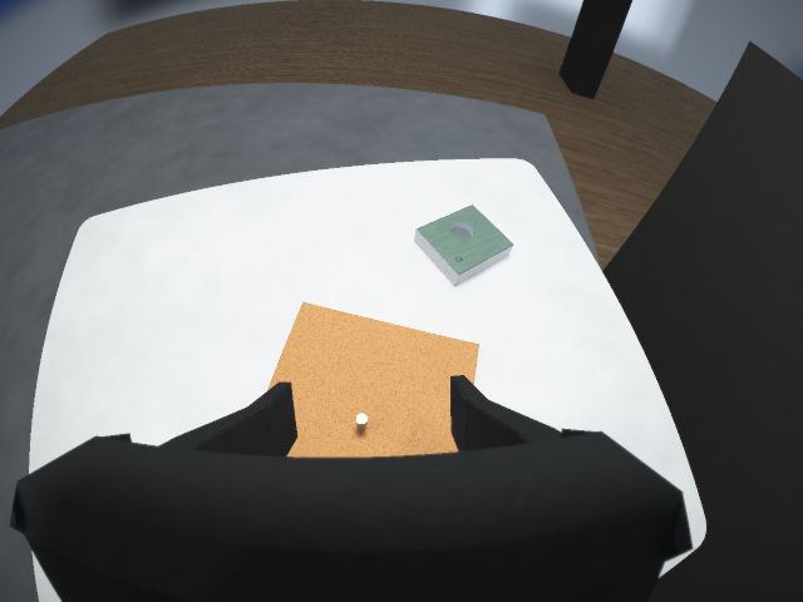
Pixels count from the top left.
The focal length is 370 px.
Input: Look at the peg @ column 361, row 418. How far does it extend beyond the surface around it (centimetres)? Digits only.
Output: 2.0
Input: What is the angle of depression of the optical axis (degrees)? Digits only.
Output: 57
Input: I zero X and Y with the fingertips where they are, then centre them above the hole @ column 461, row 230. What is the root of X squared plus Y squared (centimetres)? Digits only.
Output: 19.3
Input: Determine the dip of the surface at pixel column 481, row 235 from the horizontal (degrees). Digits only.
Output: 0
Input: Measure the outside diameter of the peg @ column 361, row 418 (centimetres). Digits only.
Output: 0.6
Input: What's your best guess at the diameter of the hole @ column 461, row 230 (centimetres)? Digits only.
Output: 2.0
